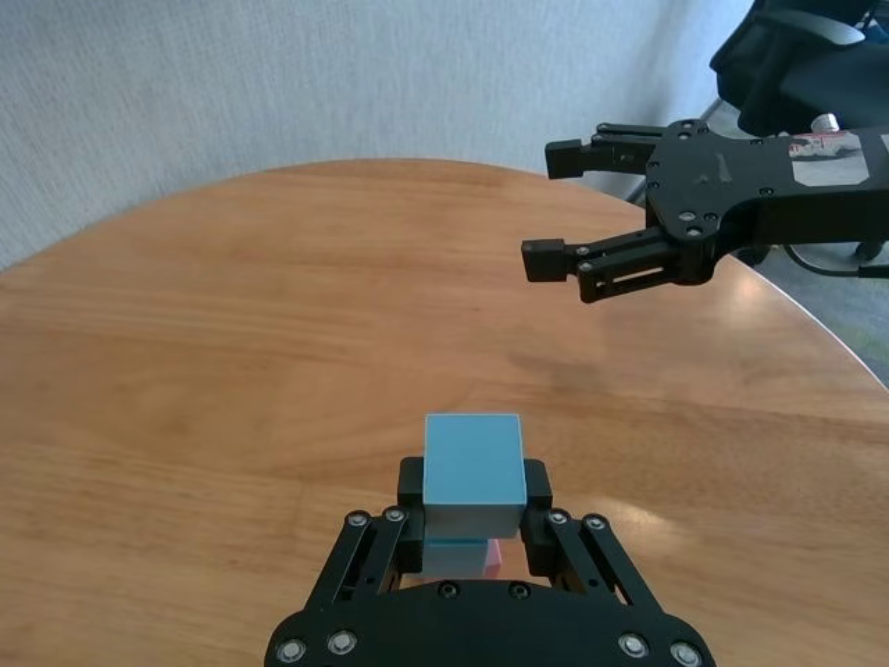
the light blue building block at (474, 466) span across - 1.2 inches.
